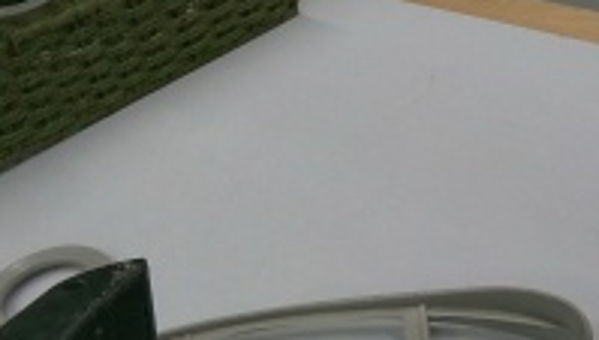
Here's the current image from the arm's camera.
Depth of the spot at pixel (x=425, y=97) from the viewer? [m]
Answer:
About 0.432 m.
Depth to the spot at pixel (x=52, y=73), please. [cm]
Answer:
I'd say 45.1 cm.
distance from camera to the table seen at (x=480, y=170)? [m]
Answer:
The table seen at (x=480, y=170) sits about 0.358 m away.
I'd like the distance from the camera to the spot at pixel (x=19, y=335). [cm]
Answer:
Estimated at 7.4 cm.
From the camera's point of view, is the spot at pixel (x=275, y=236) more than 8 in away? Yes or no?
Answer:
yes
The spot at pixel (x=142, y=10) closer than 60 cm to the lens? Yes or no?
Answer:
yes
